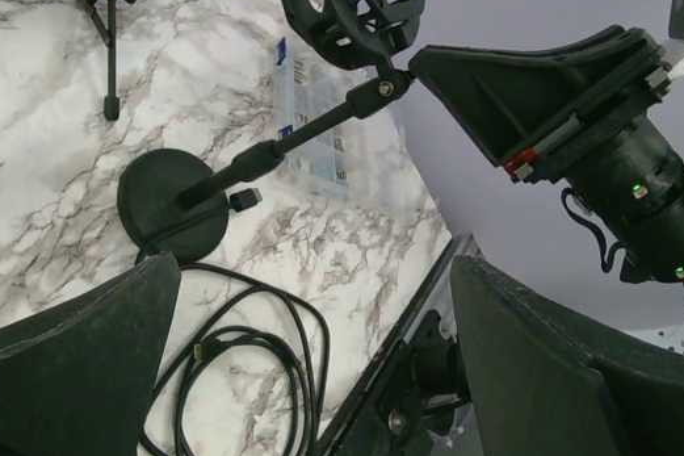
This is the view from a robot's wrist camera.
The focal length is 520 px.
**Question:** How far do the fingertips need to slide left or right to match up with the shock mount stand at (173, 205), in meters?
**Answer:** The horizontal offset in the image from the tool tip to the shock mount stand at (173, 205) is 0.143 meters to the left.

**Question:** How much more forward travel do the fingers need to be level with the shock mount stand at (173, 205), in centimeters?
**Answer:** Projected onto the approach axis, the distance from the fingertips to the shock mount stand at (173, 205) comes to 21.5 centimeters.

